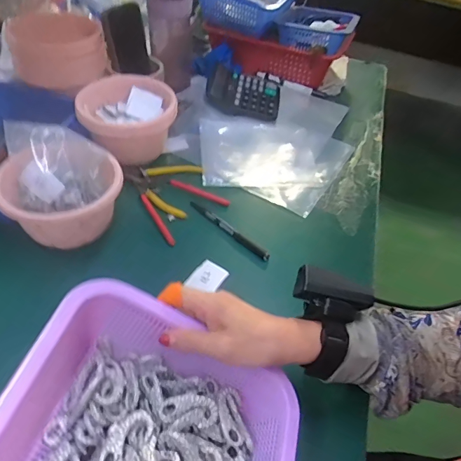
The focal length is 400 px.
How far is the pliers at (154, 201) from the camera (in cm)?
61.9
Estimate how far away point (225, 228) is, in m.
0.581
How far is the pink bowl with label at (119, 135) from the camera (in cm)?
66.3
